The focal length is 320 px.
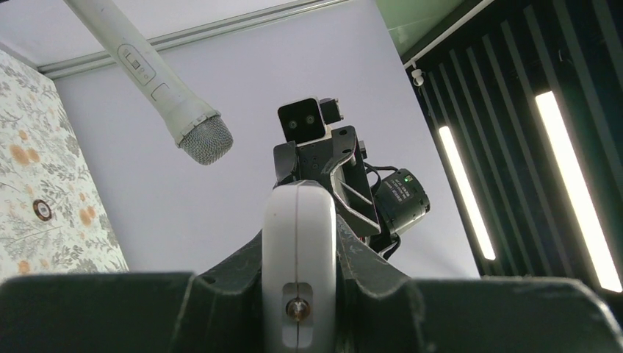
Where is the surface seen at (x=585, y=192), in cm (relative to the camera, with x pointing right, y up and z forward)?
(155.7, -7.1, 178.7)

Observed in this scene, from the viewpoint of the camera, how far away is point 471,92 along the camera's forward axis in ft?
7.521

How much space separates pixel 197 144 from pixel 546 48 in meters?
2.126

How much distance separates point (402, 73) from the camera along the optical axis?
0.985 meters

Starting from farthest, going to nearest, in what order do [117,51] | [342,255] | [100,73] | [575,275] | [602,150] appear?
1. [575,275]
2. [602,150]
3. [100,73]
4. [117,51]
5. [342,255]

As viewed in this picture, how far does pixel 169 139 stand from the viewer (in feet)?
2.784

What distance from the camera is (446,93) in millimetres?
2591

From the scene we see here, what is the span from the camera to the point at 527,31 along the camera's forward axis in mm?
1931

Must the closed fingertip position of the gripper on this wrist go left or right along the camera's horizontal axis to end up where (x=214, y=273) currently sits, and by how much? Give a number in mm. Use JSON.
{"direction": "left", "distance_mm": 23}

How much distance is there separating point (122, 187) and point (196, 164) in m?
0.195

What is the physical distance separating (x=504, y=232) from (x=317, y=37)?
232.0 centimetres

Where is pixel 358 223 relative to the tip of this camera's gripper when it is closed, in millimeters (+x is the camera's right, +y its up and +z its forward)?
(32, -10, 61)

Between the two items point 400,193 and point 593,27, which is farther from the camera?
point 593,27

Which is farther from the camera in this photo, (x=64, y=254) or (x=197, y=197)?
(x=197, y=197)

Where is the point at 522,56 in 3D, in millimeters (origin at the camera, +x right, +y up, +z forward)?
(1275, 746, 1899)

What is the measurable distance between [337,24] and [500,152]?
1.911 m

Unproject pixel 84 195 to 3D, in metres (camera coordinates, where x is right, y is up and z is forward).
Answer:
(-0.518, -0.035, 0.710)

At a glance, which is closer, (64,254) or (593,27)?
(64,254)

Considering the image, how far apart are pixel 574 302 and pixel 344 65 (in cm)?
98.6

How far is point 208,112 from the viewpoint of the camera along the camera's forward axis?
0.922ft

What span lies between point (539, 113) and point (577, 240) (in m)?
0.861

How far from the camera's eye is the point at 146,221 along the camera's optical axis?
82.5cm

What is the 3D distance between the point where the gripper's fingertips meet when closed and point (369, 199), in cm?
11.2

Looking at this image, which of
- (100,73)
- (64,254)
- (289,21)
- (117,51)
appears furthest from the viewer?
(289,21)

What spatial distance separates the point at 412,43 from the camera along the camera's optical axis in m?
2.341

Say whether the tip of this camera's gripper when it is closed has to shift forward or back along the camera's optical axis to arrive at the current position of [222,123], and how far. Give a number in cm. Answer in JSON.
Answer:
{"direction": "forward", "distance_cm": 14.3}

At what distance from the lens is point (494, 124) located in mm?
2173
